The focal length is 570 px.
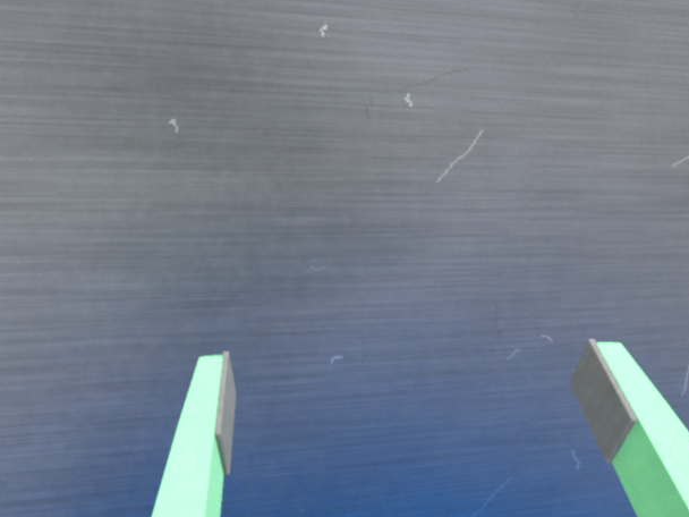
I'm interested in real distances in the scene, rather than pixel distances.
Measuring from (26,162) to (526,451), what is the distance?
0.560 feet

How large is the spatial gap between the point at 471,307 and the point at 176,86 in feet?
0.32

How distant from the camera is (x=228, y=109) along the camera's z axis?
0.407ft

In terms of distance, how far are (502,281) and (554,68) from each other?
0.185 ft

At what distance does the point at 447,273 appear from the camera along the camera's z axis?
157 millimetres

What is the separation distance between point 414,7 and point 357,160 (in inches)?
1.38

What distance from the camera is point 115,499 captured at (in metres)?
0.16

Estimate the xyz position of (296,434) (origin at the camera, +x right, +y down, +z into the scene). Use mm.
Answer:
(-14, 51, 165)

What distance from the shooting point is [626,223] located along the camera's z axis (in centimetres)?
16.7

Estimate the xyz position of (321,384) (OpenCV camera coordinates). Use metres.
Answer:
(-0.007, 0.035, 0.160)

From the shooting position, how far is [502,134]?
0.14 m

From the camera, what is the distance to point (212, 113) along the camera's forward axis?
12.3 cm

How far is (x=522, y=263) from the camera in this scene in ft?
0.53

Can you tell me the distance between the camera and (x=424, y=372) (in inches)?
6.64

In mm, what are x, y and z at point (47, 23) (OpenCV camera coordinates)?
(-58, -46, 108)

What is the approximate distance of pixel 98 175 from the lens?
0.399 feet
